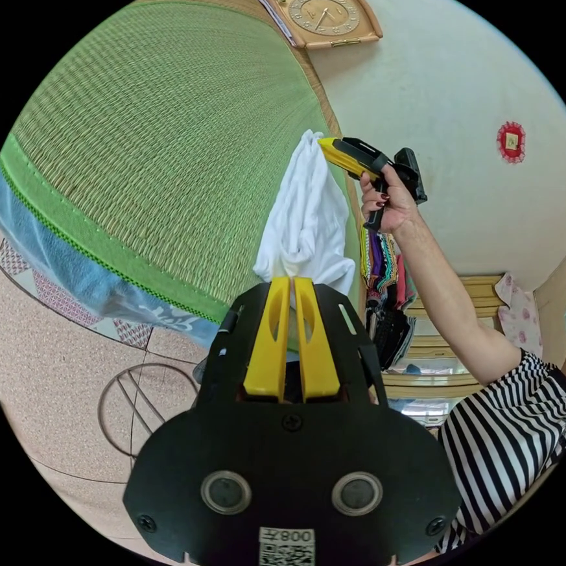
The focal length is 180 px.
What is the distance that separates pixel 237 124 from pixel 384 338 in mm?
1438

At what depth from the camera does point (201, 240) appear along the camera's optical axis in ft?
0.458

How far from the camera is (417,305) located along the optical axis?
1546 mm

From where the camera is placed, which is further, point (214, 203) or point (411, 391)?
point (411, 391)

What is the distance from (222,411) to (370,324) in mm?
1436

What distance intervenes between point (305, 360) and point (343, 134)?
3.672ft

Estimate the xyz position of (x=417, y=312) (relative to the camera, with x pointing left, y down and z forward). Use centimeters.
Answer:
(-135.8, 30.0, 151.9)

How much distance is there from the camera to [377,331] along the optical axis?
4.049 feet

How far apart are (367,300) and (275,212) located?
1346 mm

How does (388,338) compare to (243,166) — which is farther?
(388,338)

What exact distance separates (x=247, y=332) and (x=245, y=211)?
14.7 cm

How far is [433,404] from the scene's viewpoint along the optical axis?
3.601ft

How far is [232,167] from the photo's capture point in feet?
0.565

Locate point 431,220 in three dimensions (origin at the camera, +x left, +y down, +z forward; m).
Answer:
(-1.106, -0.477, 1.040)

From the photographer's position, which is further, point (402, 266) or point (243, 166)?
point (402, 266)

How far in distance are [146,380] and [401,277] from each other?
5.737 ft

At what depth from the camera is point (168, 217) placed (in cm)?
11.2

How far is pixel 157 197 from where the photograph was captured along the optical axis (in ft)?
0.339

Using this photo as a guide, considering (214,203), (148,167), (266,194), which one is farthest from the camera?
(266,194)

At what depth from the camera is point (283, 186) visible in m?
0.257

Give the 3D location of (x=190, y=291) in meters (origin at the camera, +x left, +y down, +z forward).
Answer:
(0.069, 0.006, 0.127)

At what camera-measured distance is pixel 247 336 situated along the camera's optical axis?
0.267ft

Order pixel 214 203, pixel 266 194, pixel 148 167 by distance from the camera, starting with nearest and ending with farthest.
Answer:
pixel 148 167 < pixel 214 203 < pixel 266 194
